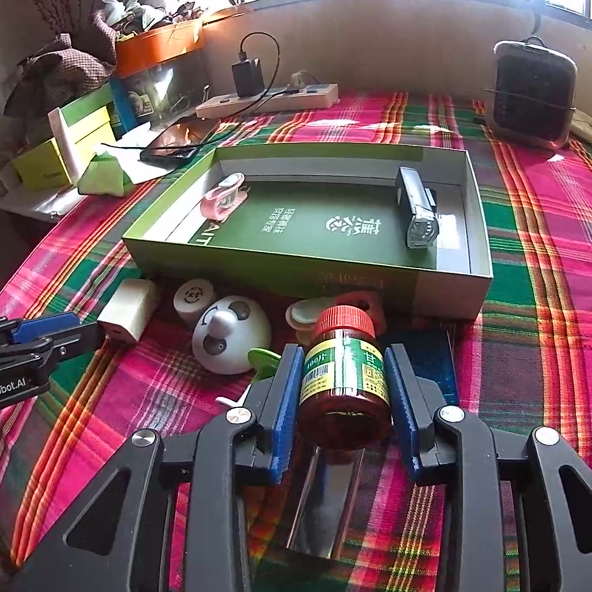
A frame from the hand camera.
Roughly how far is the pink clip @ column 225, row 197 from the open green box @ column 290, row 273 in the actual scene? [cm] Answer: Roughly 12.2 centimetres.
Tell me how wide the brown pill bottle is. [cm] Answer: Roughly 2.8 centimetres.
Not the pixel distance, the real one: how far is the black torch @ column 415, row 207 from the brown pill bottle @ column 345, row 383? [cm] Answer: Roughly 13.4 centimetres.
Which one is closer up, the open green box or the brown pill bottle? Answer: The brown pill bottle.
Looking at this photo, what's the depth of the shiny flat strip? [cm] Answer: Roughly 11.0 centimetres.
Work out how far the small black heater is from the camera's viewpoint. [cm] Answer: Roughly 28.9 centimetres.
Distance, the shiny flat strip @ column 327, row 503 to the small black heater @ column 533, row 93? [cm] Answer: Roughly 43.1 centimetres.
